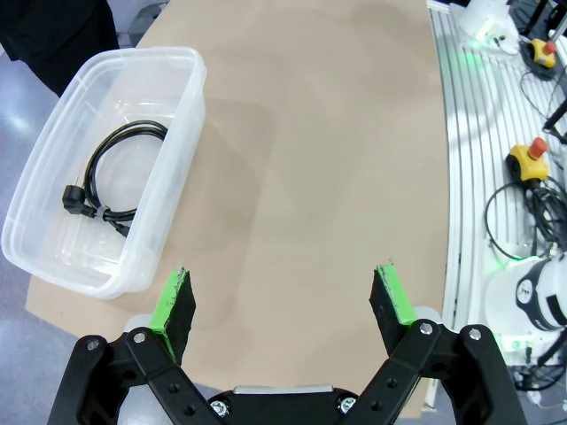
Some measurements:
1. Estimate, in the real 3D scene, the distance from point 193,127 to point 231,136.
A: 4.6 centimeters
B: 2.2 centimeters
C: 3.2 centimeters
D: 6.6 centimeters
D: 6.6 centimeters
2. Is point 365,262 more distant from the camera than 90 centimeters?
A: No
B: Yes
A: No
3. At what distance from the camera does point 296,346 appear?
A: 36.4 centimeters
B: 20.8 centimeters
A: 36.4 centimeters
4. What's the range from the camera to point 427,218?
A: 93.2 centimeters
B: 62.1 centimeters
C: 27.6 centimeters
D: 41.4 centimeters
D: 41.4 centimeters
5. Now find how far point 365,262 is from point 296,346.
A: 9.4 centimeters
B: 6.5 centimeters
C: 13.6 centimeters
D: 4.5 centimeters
C: 13.6 centimeters
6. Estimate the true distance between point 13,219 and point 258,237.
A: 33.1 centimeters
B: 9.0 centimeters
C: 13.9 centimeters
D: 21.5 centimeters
A: 33.1 centimeters
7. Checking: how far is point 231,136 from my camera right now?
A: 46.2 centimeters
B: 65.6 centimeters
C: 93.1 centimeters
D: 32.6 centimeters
A: 46.2 centimeters
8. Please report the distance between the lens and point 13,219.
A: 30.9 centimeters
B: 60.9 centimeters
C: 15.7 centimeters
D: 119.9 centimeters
A: 30.9 centimeters
